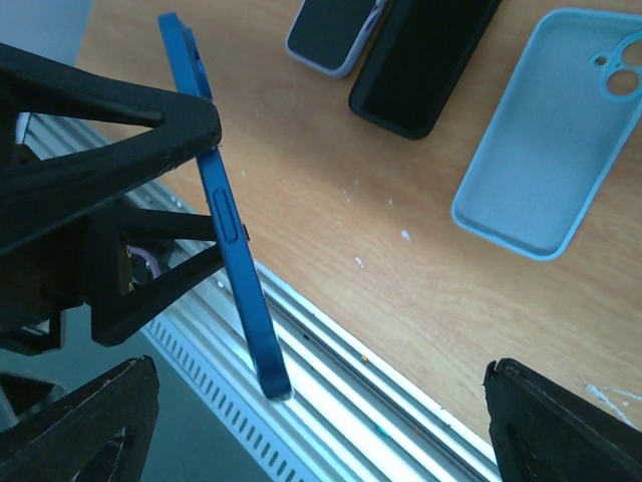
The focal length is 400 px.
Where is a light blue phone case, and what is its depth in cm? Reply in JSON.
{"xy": [558, 131], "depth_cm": 25.3}
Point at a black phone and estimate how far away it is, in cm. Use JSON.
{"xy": [424, 45], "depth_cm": 29.0}
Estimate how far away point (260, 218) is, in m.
0.385
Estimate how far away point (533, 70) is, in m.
0.260
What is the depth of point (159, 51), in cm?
46.9
